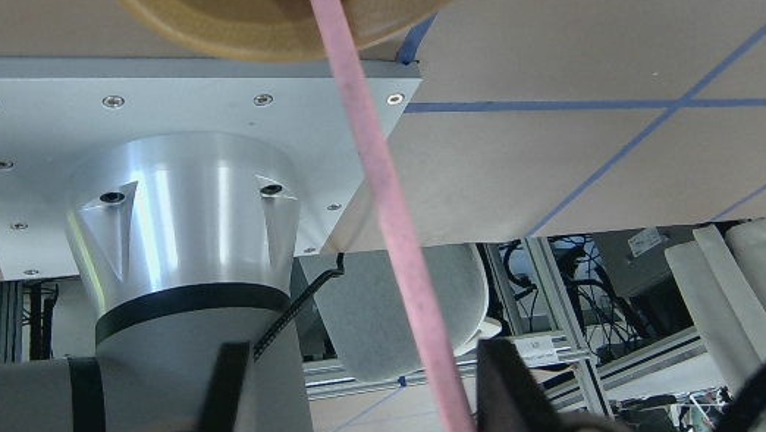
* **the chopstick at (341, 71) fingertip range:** 74 mm
